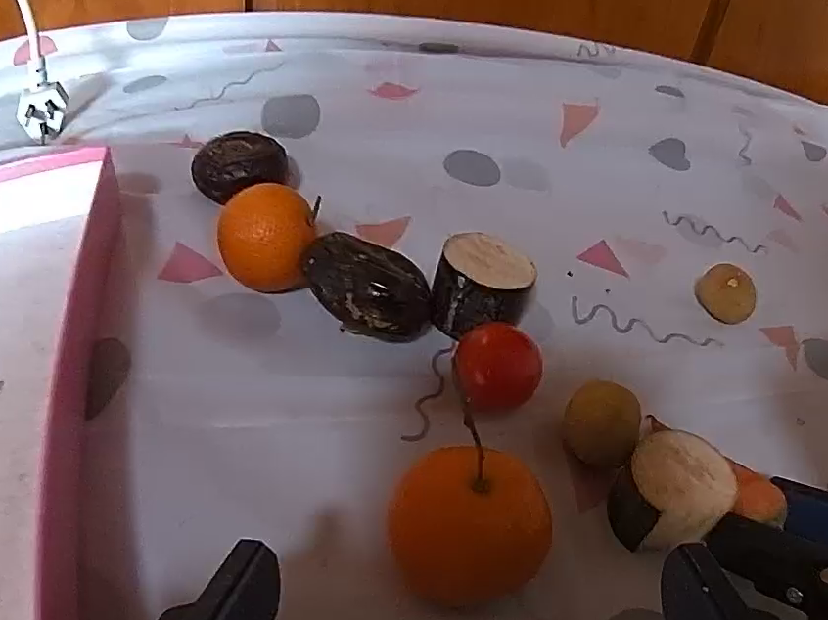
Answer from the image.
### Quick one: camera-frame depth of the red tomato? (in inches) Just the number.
7.3

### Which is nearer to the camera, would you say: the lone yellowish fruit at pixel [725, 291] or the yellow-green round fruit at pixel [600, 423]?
yellow-green round fruit

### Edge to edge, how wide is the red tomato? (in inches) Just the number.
1.1

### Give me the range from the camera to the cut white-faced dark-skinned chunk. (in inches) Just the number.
6.4

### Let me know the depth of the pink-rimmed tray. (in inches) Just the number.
6.9

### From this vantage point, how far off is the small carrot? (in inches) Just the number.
6.7

